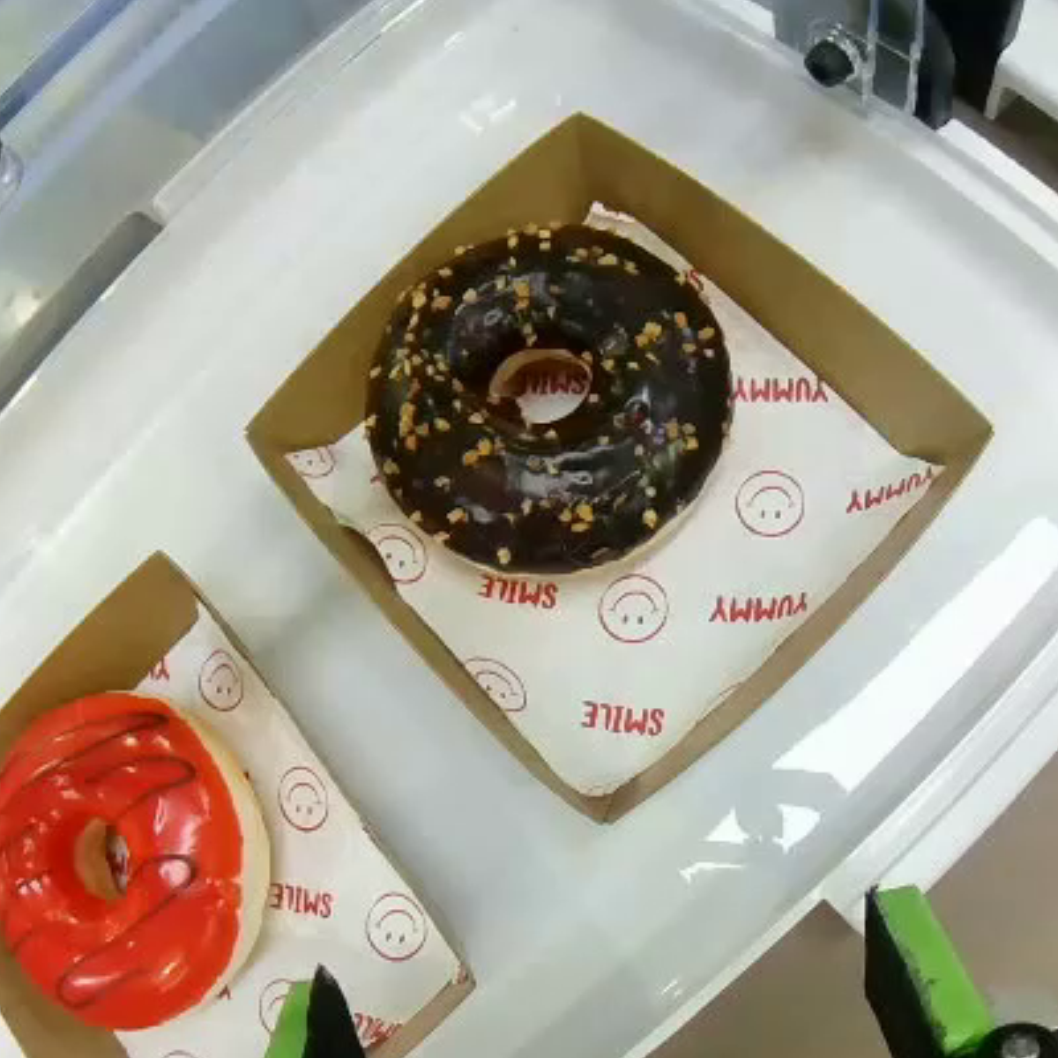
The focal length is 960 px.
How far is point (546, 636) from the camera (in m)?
0.24
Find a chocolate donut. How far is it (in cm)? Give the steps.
Position in the image: (564, 493)
Edge pixels: (368, 399), (728, 399)
Span in pixels = 728 - 368 = 360 px
Real span: about 8.9 cm
Distance from the camera = focal length * real span / span in pixels = 960 * 8.9 / 360 = 23.7 cm
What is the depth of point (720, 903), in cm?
22.8
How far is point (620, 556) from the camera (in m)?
0.23
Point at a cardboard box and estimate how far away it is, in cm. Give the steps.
Position in the image: (580, 162)
Edge pixels: (416, 646), (804, 259)
Span in pixels = sqrt((804 - 416)^2 + (646 - 259)^2) = 548 px
Real span: about 13.8 cm
Distance from the camera = focal length * real span / span in pixels = 960 * 13.8 / 548 = 24.2 cm
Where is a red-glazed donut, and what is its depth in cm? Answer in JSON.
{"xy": [104, 768], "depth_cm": 24.4}
